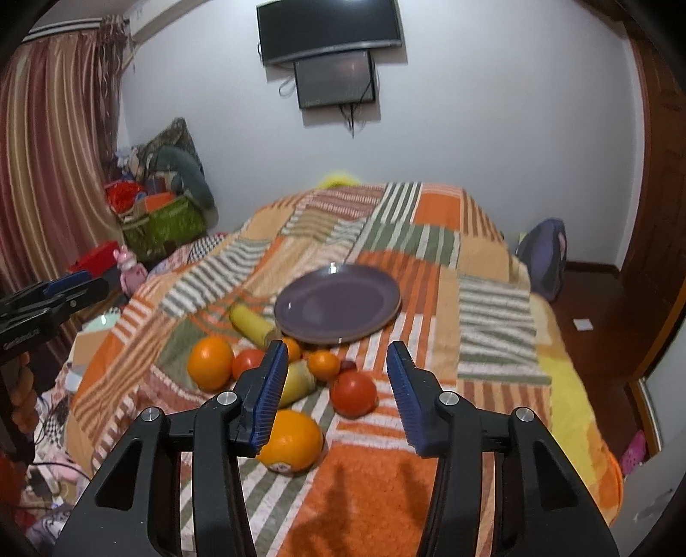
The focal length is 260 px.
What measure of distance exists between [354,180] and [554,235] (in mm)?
1149

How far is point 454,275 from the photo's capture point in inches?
18.70

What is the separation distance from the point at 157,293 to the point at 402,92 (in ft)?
4.417

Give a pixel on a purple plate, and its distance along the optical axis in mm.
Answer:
(339,306), 405 mm

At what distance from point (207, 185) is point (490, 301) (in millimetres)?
1680

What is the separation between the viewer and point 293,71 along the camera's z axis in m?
1.076

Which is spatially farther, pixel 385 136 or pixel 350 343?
pixel 385 136

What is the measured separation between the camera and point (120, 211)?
126.4 cm

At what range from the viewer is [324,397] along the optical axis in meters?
0.267

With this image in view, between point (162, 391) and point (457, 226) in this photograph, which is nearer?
point (162, 391)

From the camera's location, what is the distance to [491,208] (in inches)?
50.04

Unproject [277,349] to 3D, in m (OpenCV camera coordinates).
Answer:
(-0.023, 0.026, 0.103)

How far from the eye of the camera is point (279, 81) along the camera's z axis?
1.119 m

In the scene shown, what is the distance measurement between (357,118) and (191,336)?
1.291 metres

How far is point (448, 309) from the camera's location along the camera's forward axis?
1.186ft

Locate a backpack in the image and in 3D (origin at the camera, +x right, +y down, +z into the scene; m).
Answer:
(543, 257), at (1.081, -0.140, 1.065)

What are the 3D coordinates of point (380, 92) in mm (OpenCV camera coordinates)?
(228, -968, 1073)

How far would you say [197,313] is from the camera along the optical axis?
41.1cm

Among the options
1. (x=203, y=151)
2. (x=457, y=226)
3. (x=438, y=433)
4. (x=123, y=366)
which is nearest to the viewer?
(x=438, y=433)
